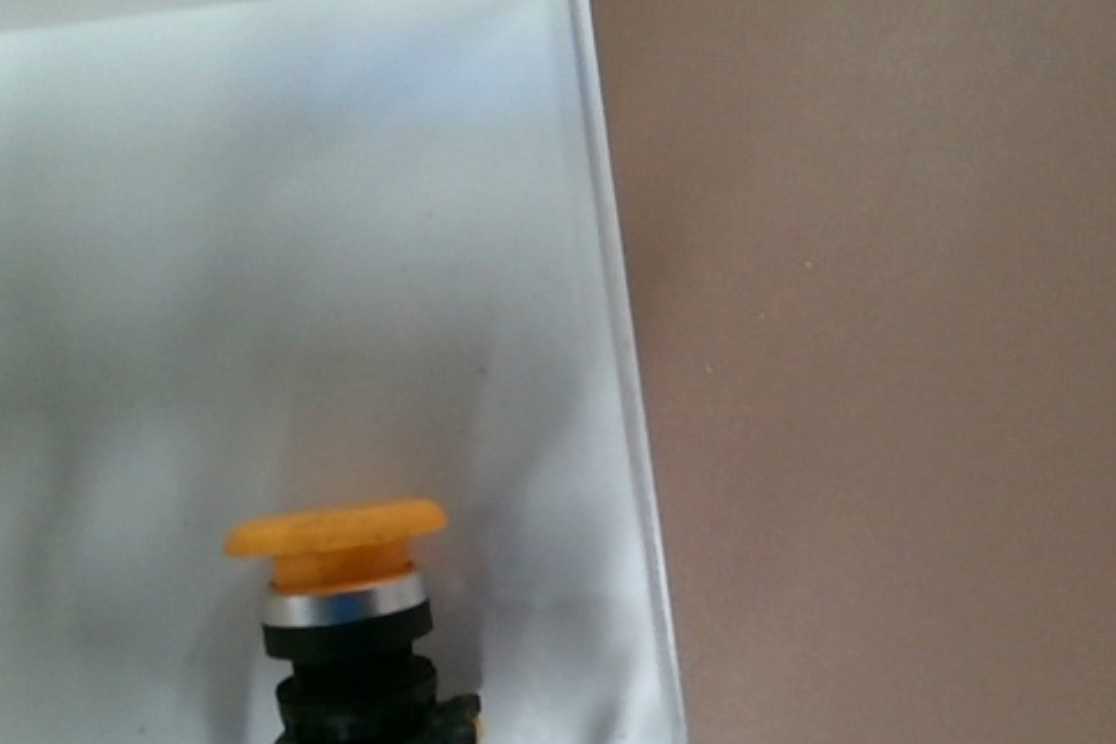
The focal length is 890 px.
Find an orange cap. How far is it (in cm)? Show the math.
Position in the image: (353, 547)
Endpoints: (332, 510), (341, 588)
Size in the image = √((341 − 332)² + (588 − 510)²) = 79 px
Real size ≈ 1.5 cm
Depth = focal length × real size ÷ size in the image = 890 × 1.5 ÷ 79 = 16.9 cm
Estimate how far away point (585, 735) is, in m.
0.20
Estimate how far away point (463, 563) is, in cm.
19.4
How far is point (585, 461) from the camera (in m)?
0.19
